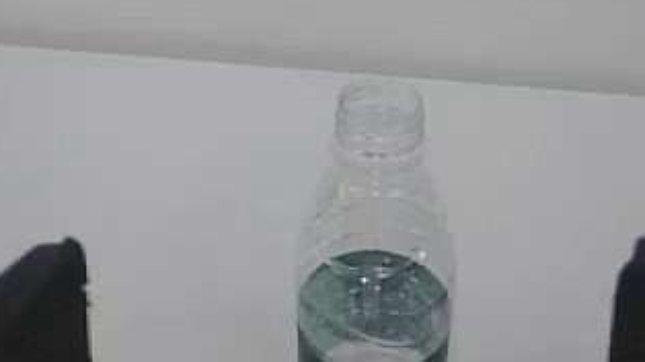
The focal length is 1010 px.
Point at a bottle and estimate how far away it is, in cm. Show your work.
Pixel: (374, 245)
Edge pixels: (298, 284), (450, 295)
Size in pixels = sqrt((450 - 298)^2 + (295 - 284)^2) = 152 px
Real size: about 5.3 cm
Depth = focal length * real size / size in pixels = 1010 * 5.3 / 152 = 35.2 cm
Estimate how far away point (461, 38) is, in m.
0.677
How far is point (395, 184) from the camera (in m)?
0.327
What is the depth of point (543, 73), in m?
0.685
